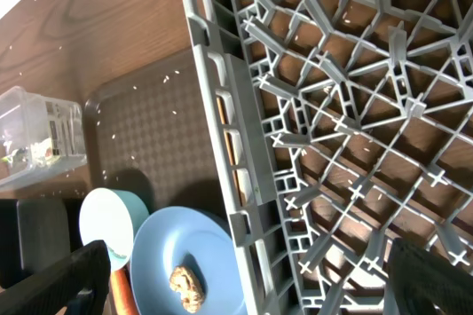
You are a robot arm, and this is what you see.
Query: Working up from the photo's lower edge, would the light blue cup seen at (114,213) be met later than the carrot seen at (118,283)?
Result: Yes
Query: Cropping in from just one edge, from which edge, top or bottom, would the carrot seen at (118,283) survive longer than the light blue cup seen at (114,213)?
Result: Top
